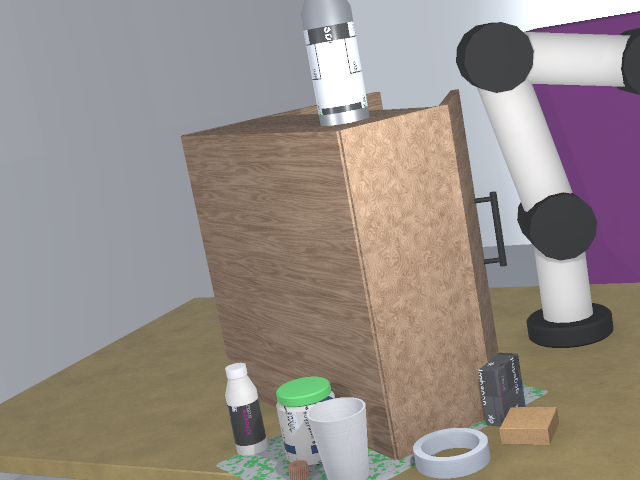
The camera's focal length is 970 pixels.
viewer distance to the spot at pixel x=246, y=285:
1.5 m
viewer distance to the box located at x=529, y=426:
1.3 m
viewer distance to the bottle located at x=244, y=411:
1.4 m
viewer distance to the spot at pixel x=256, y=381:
1.6 m
